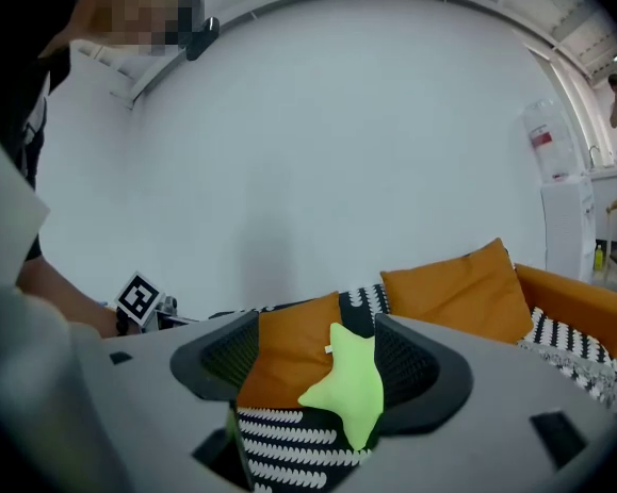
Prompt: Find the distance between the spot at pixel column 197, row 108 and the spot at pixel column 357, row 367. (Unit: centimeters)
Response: 142.1 cm

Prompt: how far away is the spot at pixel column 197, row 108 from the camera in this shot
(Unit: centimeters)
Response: 66.3 cm

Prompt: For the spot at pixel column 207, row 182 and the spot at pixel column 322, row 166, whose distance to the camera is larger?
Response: the spot at pixel column 207, row 182

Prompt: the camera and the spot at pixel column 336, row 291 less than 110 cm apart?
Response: yep

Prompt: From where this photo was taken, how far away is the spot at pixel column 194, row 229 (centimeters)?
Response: 75.4 cm

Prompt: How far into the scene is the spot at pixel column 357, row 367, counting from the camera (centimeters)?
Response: 36.2 cm

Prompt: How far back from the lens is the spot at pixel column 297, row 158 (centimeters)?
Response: 60.8 cm

